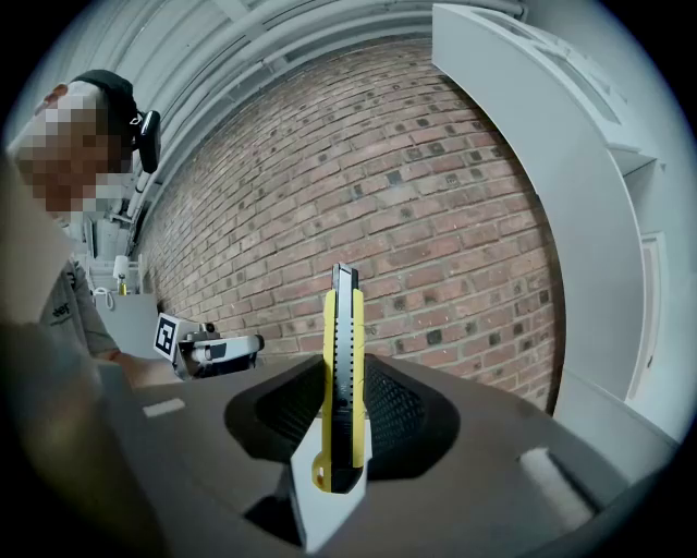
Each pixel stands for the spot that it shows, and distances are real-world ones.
Question: What is the distance between the spot at [273, 158] and the spot at [225, 365], measured point to point? A rough figure will do.
Answer: ~0.72 meters.

Question: Does this frame include the utility knife?
Answer: Yes.

Question: So how far away from us is the spot at [340, 130] in this picture? A rough figure will do.
Answer: ~0.48 meters.

